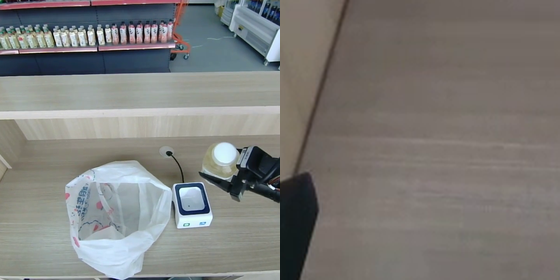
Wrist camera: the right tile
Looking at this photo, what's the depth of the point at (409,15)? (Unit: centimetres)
About 55.8 centimetres.
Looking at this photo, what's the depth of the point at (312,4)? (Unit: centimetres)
About 49.5 centimetres.
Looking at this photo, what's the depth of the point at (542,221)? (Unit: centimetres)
About 40.9 centimetres.
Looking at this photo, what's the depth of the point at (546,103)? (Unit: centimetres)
About 47.8 centimetres.
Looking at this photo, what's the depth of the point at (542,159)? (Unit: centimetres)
About 44.3 centimetres.
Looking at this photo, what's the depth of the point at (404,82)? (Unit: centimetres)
About 50.7 centimetres.
